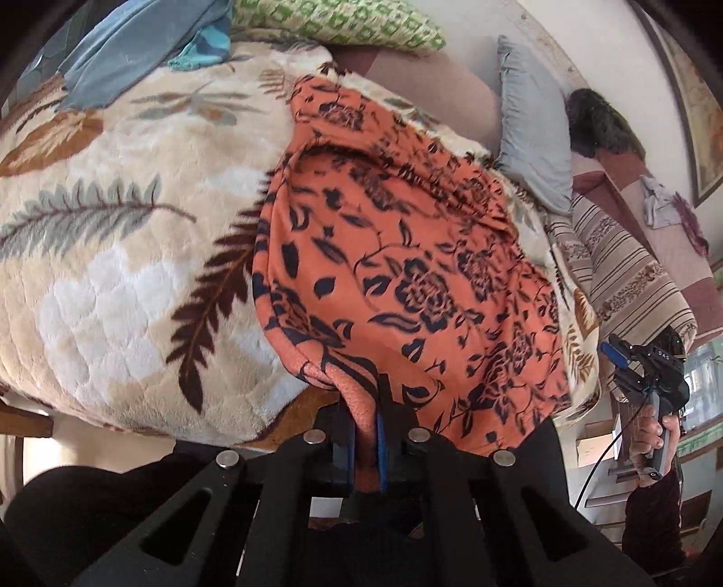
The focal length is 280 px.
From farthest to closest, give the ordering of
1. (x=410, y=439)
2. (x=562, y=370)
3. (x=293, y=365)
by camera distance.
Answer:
1. (x=562, y=370)
2. (x=293, y=365)
3. (x=410, y=439)

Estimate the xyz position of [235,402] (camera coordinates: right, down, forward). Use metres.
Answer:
(-0.076, 0.056, 0.150)

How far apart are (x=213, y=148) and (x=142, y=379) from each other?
183mm

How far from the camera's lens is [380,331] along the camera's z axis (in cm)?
20.3

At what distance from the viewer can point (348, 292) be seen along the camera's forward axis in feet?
0.650

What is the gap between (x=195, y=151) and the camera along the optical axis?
16.5 cm

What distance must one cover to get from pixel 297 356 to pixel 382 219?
0.172 meters

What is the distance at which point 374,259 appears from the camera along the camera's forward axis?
0.224 m

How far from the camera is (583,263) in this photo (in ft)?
2.176

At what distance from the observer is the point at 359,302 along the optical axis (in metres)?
0.201

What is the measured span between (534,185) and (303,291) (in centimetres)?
75.9

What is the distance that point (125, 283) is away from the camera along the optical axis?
120 millimetres

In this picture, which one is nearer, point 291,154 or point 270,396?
point 270,396

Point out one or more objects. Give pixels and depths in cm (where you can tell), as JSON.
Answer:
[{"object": "striped blanket", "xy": [623, 275]}, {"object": "blue cloth", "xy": [131, 49]}, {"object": "grey pillow", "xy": [528, 121], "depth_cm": 51.9}, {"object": "cream leaf-patterned blanket", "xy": [113, 270]}, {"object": "green patterned pillow", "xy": [343, 22]}]

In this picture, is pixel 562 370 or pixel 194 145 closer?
pixel 194 145

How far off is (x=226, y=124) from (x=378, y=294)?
0.223 meters

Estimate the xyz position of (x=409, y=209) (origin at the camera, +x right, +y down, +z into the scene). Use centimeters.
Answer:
(5.4, -11.2, 28.8)

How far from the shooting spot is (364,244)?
8.81 inches
